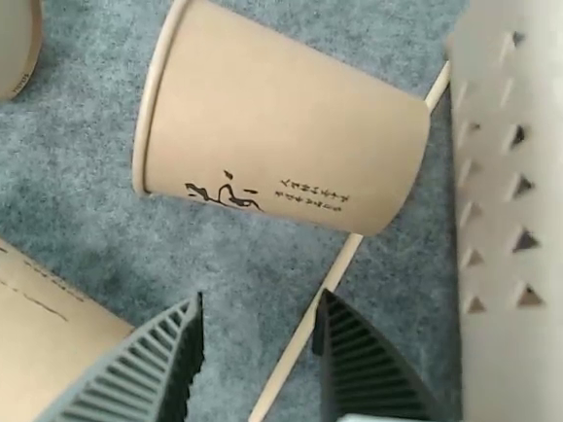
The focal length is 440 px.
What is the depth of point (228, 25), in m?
0.132
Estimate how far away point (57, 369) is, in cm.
12.4
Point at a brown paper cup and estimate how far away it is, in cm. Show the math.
Position in the image: (255, 122)
Edges: (145, 91), (425, 143)
Apparent size = sqrt((425 - 145)^2 + (143 - 91)^2) = 285 px
True size: about 8.7 cm
Depth = focal length * true size / apparent size = 440 * 8.7 / 285 = 13.4 cm
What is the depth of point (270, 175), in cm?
13.8
